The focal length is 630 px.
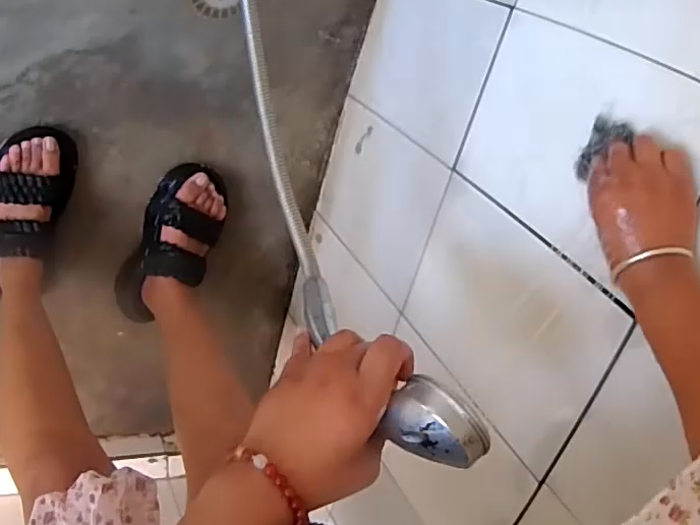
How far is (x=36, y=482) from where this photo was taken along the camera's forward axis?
1.780 feet

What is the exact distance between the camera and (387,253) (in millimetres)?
836

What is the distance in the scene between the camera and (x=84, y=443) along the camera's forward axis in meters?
0.603

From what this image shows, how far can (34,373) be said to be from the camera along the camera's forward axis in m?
0.616

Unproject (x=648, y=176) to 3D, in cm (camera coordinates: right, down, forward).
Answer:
(21.7, -6.8, 42.4)

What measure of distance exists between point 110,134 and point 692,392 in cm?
81.0

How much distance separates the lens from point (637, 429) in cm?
48.7

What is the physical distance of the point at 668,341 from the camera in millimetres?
383

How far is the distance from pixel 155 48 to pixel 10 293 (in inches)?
15.02

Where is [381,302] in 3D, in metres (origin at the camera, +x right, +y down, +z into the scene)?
(0.042, 0.054, 0.849)

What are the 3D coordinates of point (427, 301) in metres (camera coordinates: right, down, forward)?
(0.093, 0.047, 0.752)

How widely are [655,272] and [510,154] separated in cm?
25.0

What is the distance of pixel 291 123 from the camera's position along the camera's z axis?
98.4 centimetres

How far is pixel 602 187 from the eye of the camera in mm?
443

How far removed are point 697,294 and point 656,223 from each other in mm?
62

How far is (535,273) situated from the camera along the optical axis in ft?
1.928
